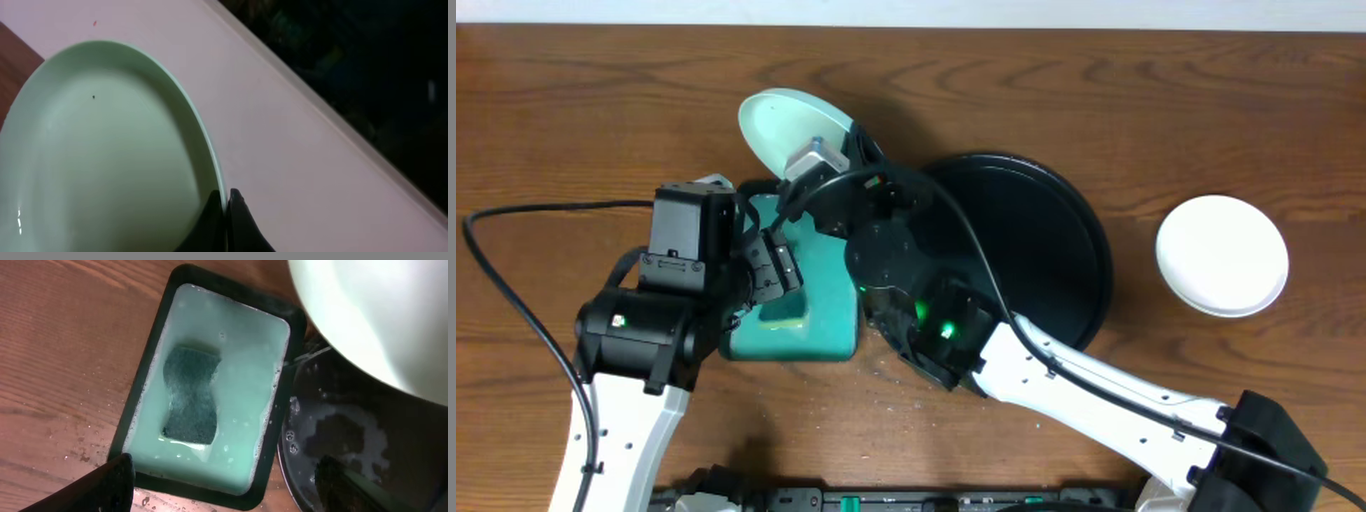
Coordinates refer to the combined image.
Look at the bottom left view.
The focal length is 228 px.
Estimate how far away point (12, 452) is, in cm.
26.0
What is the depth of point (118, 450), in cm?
27.2
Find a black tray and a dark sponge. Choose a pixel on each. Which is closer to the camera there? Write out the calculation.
Black tray: at (350, 436), depth ≈ 34.2 cm
Dark sponge: at (190, 393), depth ≈ 28.2 cm
Comparison: 28.2 < 34.2
Answer: dark sponge
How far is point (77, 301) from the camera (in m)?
0.286
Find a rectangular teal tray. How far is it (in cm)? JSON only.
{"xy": [211, 386], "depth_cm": 30.4}
